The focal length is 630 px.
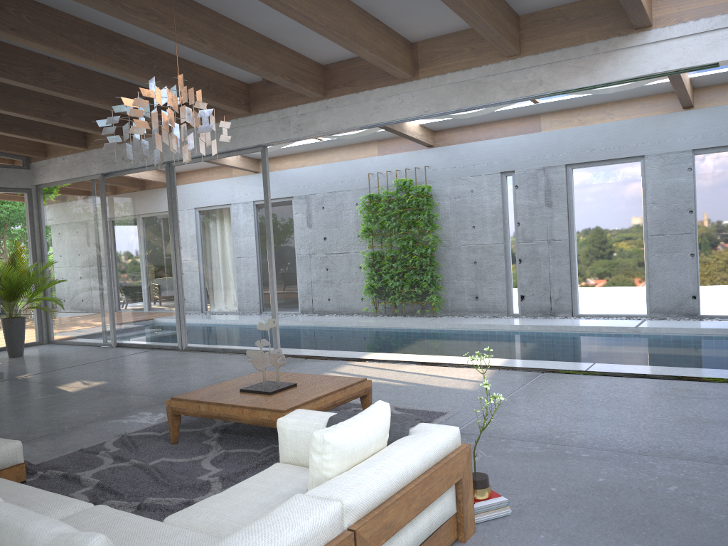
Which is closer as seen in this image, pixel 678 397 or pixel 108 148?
pixel 108 148

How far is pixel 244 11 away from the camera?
19.5ft

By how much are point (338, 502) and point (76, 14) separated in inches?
224

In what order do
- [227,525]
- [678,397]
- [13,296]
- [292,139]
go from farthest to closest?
[13,296]
[292,139]
[678,397]
[227,525]

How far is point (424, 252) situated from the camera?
11.6 m

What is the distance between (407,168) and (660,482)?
28.9 feet

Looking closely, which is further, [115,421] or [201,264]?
[201,264]

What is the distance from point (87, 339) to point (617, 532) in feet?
30.8

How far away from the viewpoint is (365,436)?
2.53 m

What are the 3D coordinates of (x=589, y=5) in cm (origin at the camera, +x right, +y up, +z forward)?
(206, 246, 578)

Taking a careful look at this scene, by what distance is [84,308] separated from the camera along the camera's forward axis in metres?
10.3

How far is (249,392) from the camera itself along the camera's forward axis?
4.55m

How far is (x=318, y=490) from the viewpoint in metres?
2.22

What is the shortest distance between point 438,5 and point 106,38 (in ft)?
10.8

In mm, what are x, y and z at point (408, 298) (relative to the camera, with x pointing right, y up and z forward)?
(823, -480, 11672)

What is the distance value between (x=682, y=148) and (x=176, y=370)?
7.74m

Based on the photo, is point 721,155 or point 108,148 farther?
point 721,155

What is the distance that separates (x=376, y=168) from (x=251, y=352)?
784cm

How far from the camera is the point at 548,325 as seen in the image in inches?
374

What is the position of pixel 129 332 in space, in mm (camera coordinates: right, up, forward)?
(-3673, -931, 9885)

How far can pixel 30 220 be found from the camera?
1076 centimetres

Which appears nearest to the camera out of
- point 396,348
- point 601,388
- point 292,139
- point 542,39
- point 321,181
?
point 601,388

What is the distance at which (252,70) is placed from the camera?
6.48 meters
